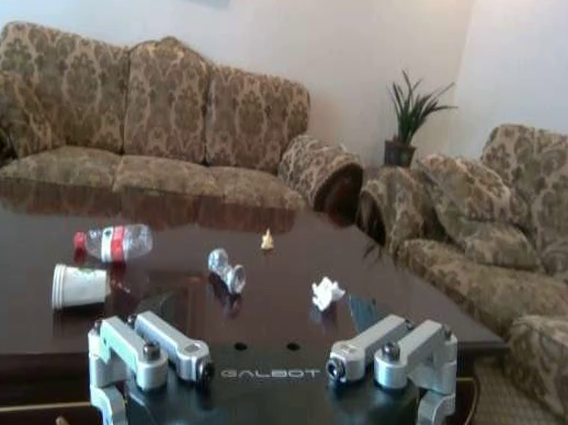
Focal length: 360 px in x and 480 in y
- farther from camera (the cup @ column 77, row 286 vs the bottle @ column 123, row 242): The bottle
- the bottle @ column 123, row 242 overall length: 210 millimetres
